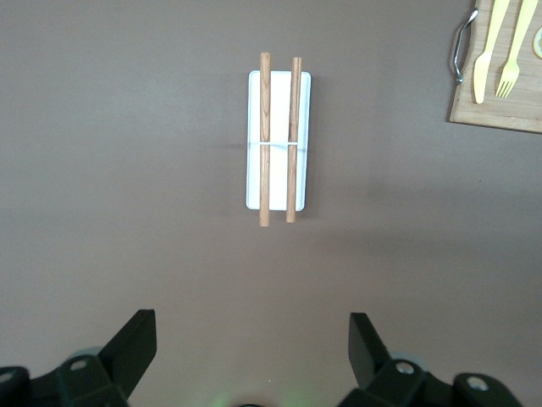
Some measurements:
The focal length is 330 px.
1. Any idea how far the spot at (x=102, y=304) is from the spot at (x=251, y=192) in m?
I'd say 0.385 m.
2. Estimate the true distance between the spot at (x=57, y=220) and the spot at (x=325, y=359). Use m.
roughly 0.596 m
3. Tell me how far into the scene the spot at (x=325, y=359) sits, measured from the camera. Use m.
Approximately 0.665 m.
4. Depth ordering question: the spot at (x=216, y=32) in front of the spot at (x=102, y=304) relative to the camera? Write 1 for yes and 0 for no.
1
